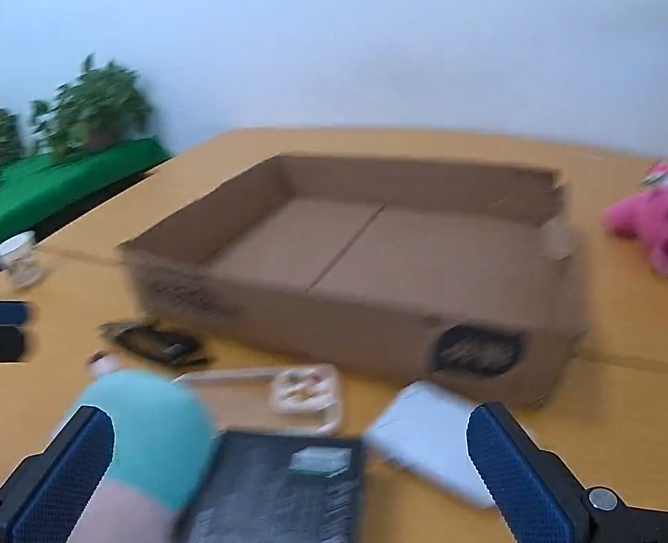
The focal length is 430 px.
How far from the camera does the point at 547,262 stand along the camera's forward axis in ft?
1.576

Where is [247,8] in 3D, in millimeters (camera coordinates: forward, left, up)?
(1050, 227, 754)

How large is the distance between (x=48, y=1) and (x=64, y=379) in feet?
5.837

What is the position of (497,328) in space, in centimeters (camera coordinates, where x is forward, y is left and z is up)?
(25.8, -10.4, -3.5)

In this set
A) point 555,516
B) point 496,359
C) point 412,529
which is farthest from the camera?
point 496,359

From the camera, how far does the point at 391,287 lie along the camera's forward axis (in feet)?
1.530

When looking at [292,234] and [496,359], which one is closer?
[496,359]

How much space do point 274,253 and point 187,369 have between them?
21.3 centimetres

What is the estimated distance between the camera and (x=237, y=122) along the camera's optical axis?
4.165ft

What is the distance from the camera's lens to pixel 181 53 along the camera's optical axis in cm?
120.4

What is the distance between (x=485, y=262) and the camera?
49.5 centimetres

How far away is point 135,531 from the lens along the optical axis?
0.604 ft

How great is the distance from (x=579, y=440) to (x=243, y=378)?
291 millimetres

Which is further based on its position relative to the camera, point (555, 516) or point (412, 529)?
point (412, 529)

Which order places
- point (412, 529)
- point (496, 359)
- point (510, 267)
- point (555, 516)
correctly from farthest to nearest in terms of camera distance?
point (510, 267) → point (496, 359) → point (412, 529) → point (555, 516)

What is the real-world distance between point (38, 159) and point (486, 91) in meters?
1.843

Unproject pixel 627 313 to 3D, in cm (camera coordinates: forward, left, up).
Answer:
(39.3, -32.4, -4.3)

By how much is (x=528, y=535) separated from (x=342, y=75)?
115.3 cm

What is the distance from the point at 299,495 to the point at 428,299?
0.889 ft

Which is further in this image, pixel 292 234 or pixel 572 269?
pixel 292 234

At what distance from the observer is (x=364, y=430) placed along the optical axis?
1.035 feet

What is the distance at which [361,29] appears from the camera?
983 mm

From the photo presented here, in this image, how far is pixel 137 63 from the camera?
4.201ft
